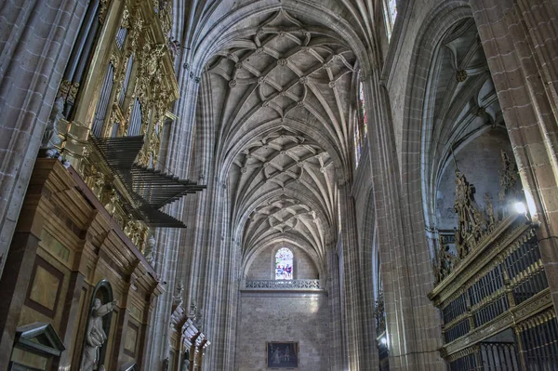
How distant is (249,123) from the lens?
2006cm

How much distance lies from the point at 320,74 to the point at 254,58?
2809mm

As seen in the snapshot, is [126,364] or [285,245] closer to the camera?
[126,364]

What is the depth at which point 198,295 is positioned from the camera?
645 inches

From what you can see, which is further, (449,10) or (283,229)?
(283,229)

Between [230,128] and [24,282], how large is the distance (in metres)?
15.7

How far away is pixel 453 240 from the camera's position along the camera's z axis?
35.8 feet

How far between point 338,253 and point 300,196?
149 inches

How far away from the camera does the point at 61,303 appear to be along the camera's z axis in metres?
4.61

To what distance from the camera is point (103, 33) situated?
6.04 m

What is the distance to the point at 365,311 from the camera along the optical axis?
53.5 feet

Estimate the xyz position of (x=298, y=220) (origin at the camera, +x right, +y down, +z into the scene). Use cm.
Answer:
(126, 233, 2988)

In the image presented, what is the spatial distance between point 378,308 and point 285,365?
13.6m

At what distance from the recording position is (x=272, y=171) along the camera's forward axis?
24.7 metres

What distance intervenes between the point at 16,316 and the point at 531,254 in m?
5.69

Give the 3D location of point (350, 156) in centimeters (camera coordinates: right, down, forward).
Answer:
(301, -122, 1920)

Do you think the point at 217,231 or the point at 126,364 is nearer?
the point at 126,364

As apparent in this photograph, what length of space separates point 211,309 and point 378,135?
936 cm

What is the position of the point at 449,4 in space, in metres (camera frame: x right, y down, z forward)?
(3.20, -3.40, 8.51)

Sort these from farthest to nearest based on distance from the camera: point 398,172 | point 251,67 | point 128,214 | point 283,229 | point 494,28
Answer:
point 283,229 → point 251,67 → point 398,172 → point 128,214 → point 494,28

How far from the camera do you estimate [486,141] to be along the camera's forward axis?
1268 cm

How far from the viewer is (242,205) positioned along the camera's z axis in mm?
24531

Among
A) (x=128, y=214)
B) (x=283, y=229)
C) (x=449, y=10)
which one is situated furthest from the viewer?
(x=283, y=229)
